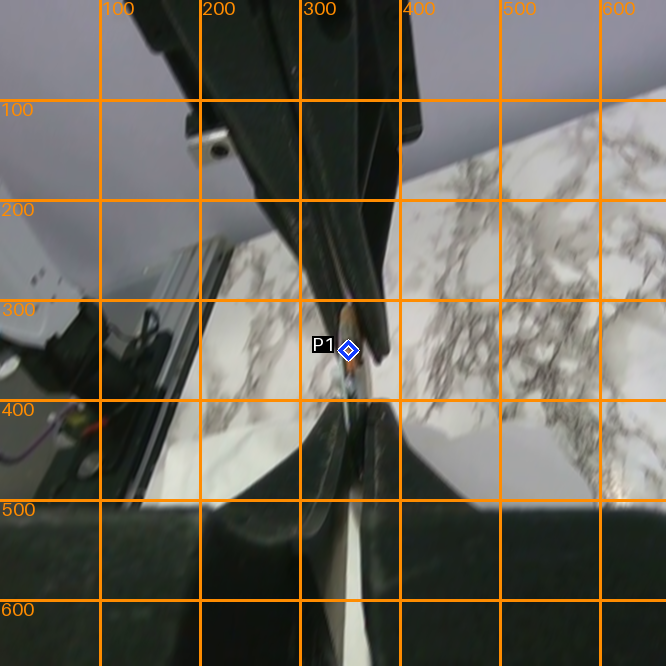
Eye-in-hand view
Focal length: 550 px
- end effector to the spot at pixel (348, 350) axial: 0.5 centimetres
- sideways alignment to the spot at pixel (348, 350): left: 0.3 centimetres
